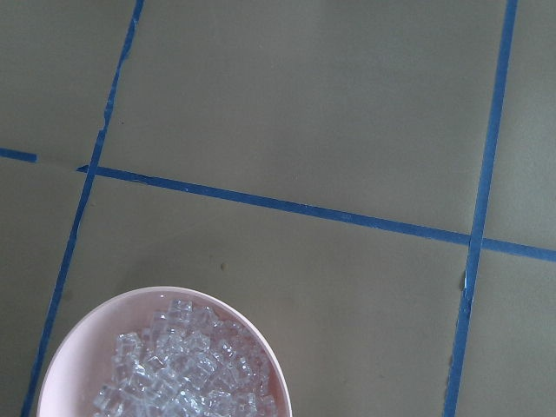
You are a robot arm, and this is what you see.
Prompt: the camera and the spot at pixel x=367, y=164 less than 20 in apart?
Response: Yes

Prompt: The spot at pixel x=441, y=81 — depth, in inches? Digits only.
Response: 16.0

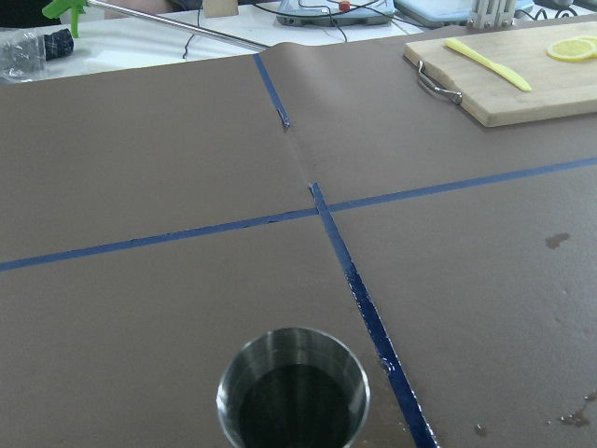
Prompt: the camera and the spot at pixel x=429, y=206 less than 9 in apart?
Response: No

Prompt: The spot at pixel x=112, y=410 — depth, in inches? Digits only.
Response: 10.0

